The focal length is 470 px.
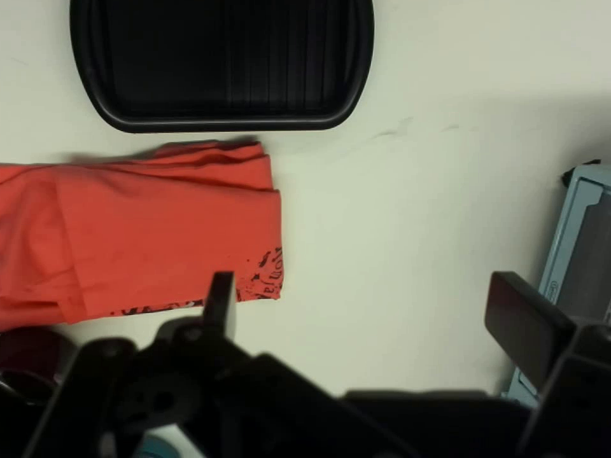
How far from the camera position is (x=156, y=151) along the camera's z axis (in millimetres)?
439

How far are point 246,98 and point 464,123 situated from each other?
22.6cm

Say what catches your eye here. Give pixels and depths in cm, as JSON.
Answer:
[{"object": "shirt", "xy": [163, 235], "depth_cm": 45.0}, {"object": "black grill pan", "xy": [221, 122], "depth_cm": 42.3}]

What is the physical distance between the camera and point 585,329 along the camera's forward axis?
12.4cm

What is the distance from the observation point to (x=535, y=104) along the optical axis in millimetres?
503

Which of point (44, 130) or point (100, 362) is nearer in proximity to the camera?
point (100, 362)

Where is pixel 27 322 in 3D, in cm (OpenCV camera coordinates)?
(-28.6, 9.6, 45.8)

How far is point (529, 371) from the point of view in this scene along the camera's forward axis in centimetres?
13.9

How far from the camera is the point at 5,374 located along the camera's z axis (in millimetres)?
481

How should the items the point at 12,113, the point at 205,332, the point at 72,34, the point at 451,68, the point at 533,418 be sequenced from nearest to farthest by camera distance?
1. the point at 533,418
2. the point at 205,332
3. the point at 72,34
4. the point at 12,113
5. the point at 451,68

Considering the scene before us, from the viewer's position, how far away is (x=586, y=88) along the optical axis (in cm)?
50.7

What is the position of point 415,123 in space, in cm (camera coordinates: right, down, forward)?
(11.0, -10.7, 48.4)

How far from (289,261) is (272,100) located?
0.174 m

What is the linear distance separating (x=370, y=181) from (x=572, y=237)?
0.719 ft

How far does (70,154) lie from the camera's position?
0.428 metres

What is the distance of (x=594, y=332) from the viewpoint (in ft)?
0.401

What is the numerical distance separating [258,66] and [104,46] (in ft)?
0.444

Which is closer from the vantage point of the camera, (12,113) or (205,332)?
(205,332)
